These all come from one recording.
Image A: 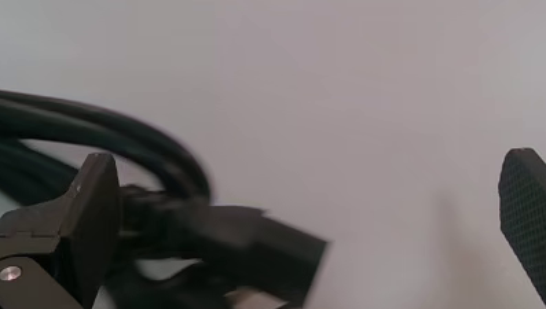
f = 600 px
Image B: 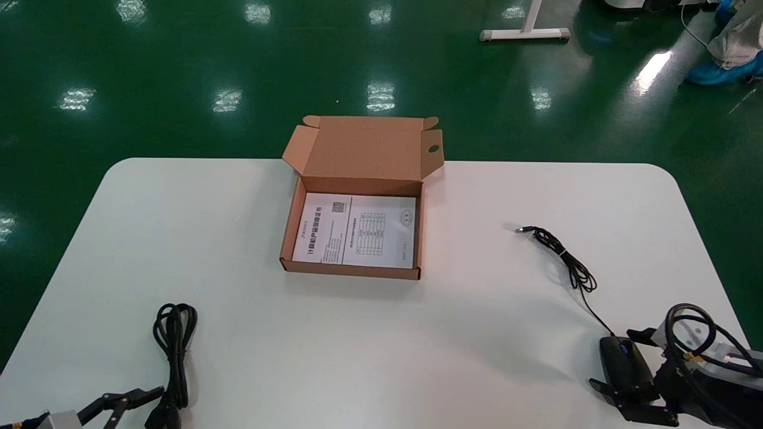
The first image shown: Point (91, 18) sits 740 millimeters from the camera.
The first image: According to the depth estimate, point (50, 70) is 718 millimeters from the camera.
